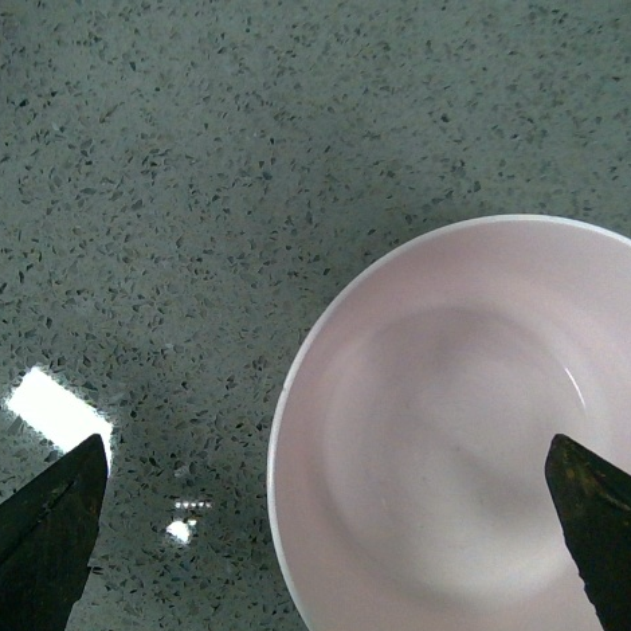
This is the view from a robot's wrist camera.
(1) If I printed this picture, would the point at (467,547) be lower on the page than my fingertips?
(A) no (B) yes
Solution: (B) yes
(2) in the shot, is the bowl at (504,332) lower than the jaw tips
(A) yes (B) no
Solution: (B) no
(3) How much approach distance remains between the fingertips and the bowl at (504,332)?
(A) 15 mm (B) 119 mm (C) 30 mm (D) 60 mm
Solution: (D) 60 mm
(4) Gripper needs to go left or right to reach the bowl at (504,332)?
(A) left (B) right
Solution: (B) right
